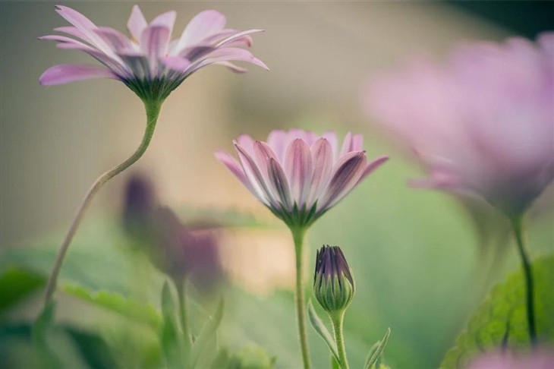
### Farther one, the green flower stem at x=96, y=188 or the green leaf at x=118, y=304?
green leaf

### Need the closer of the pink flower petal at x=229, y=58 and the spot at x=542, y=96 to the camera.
pink flower petal at x=229, y=58

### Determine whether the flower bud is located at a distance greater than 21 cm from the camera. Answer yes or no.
Yes

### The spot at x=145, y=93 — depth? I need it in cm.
29.8

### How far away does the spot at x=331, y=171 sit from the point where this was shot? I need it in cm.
29.7

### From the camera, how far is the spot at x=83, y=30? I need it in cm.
27.8

